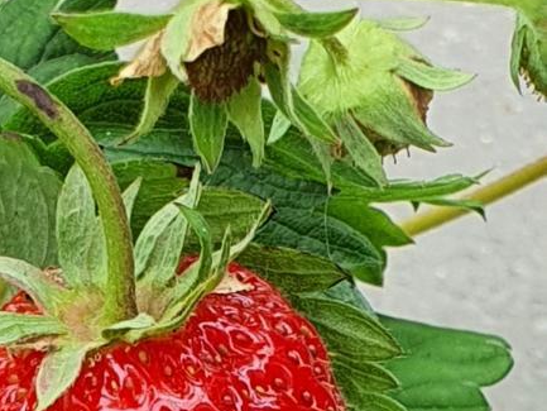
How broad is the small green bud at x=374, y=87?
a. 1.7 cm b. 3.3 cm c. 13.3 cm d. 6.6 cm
a.
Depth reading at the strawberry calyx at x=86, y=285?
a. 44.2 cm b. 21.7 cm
b.
